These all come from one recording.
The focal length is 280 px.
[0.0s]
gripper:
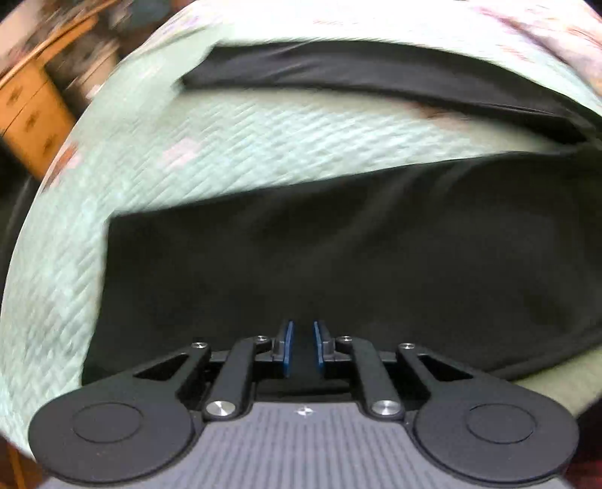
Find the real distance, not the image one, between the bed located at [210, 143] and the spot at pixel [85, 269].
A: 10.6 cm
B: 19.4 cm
B
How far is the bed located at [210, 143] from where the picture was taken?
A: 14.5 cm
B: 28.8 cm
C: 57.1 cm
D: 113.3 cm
B
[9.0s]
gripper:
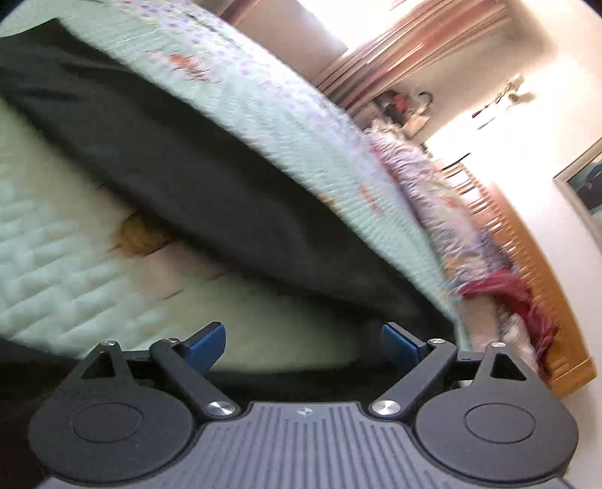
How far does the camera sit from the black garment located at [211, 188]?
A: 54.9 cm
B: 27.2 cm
B
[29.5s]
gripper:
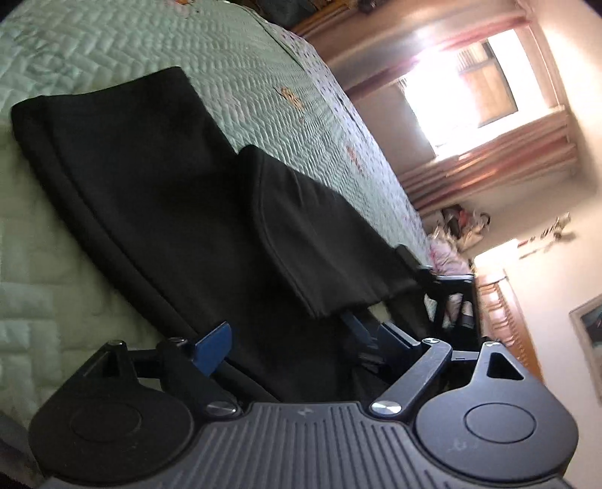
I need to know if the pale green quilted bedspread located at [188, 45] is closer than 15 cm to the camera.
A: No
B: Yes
A
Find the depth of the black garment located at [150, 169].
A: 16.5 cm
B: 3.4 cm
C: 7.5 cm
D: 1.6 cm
A
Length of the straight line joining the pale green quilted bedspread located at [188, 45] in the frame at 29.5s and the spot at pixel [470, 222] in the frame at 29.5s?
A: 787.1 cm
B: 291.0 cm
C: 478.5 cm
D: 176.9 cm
B
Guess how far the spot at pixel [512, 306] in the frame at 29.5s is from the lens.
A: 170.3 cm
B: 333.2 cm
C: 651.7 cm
A
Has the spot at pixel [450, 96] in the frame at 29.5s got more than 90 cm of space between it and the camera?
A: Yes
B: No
A
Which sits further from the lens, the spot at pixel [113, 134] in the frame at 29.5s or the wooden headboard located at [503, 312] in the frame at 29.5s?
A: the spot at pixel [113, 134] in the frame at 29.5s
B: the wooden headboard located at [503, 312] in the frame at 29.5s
B
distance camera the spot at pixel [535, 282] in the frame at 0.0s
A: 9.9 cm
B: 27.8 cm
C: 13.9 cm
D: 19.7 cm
D
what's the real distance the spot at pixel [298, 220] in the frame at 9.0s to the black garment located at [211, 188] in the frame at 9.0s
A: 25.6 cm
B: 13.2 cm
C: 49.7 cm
B
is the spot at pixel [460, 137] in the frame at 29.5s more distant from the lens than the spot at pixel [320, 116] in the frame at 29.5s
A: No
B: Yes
B
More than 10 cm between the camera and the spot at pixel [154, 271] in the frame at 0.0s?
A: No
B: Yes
B
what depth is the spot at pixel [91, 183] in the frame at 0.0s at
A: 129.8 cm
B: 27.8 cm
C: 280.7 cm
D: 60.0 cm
B
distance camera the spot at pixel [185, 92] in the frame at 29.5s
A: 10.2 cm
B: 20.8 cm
B
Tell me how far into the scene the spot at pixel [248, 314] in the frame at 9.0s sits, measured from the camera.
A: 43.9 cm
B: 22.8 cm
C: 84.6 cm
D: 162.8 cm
B
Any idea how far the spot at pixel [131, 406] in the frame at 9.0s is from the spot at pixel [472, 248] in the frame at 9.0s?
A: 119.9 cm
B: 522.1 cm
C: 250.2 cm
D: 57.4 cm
A
